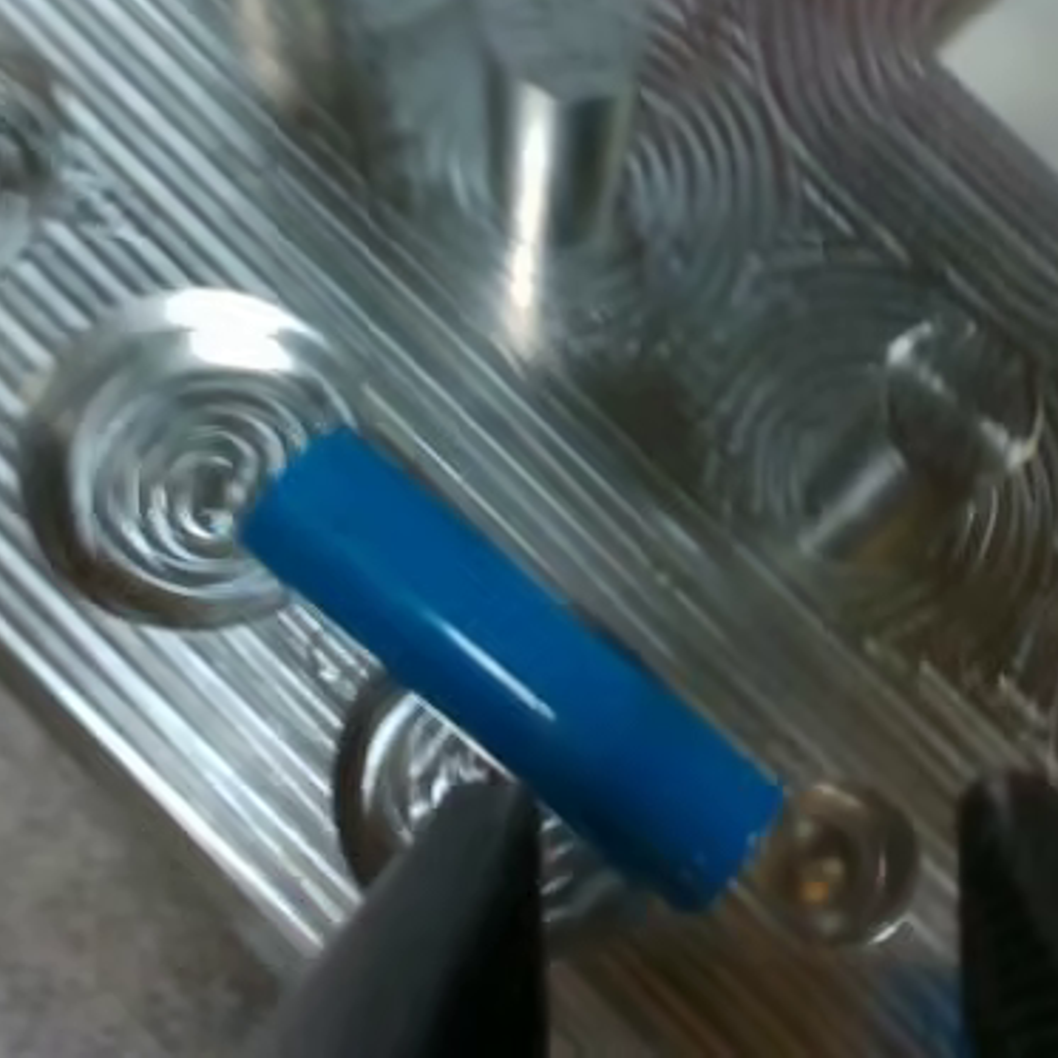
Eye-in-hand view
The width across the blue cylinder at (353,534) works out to 1.7 cm.
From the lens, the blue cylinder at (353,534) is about 18.6 cm away.
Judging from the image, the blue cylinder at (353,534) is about 6.4 cm long.
